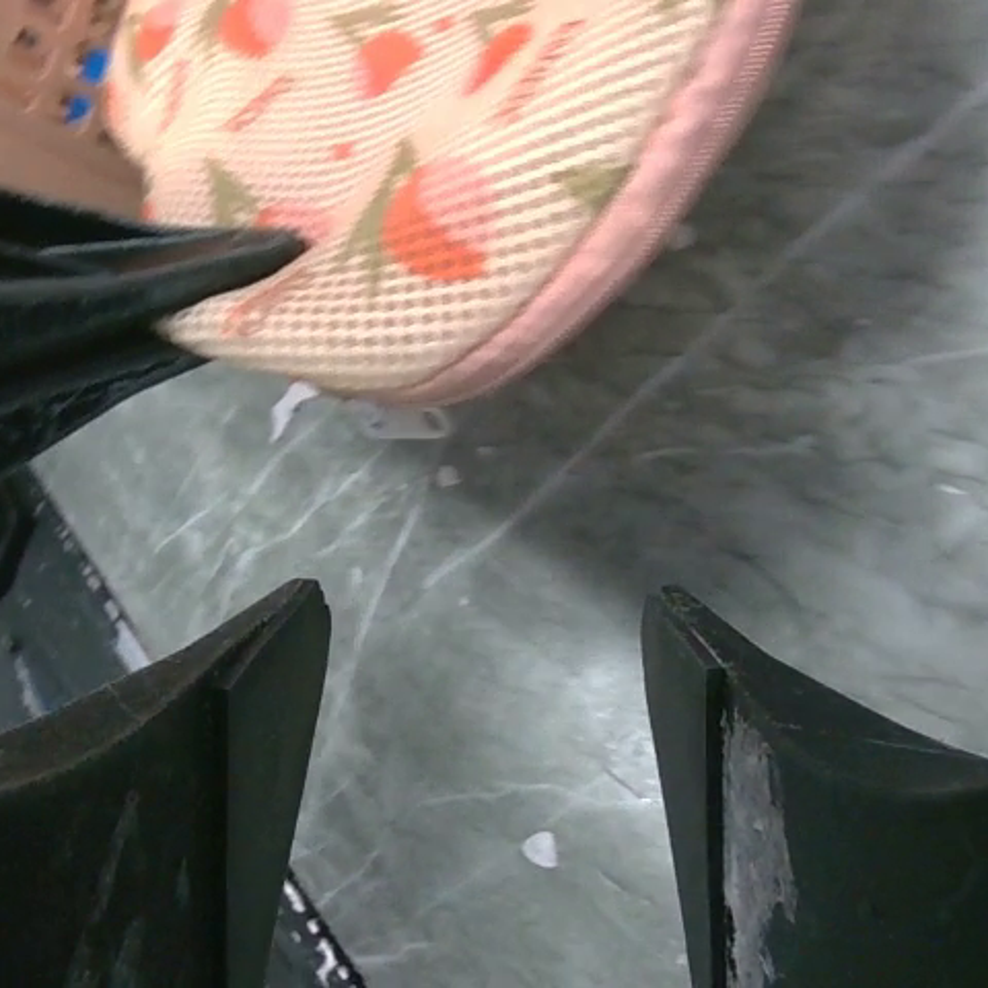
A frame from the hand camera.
Query: Still short of the dusty-pink soft garment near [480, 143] after the jaws advance 0.03 m straight ahead?
(a) Yes
(b) No
Result: (a)
